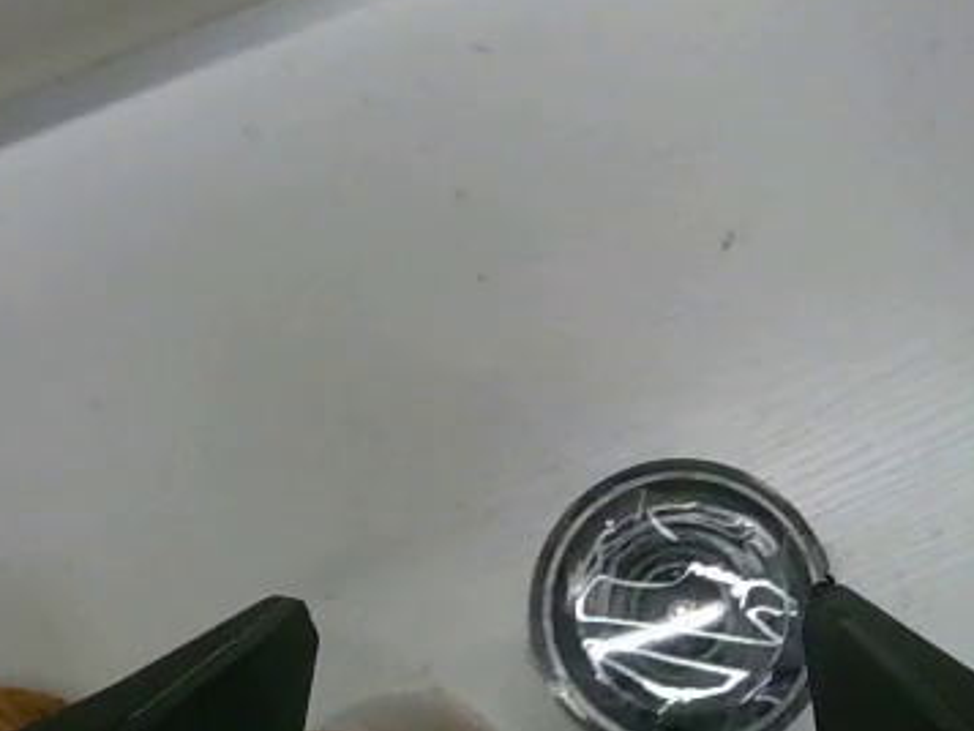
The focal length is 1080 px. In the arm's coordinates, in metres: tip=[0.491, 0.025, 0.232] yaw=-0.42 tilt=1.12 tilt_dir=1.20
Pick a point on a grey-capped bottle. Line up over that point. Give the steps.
Grey-capped bottle: at (672, 612)
Going straight down, the gripper lands at: (607, 659)
Offset right in the image ≈ 0.013 m
Offset up in the image ≈ 0.009 m
Image right, in the arm's axes = (cos(yaw), sin(yaw)) = (cos(-0.42), sin(-0.42)) = (0.913, -0.408)
Image up, in the arm's axes = (-sin(yaw), cos(yaw)) = (0.408, 0.913)
Move = offset right × image right + offset up × image up = 0.013 × (0.913, -0.408) + 0.009 × (0.408, 0.913) = (0.016, 0.003) m
New position = tip + move = (0.491, 0.025) + (0.016, 0.003) = (0.507, 0.028) m
Length of the move = √(0.016² + 0.003²) = 0.016 m
Lined up already (within 0.02 m)? 0.016 < 0.02, so yes
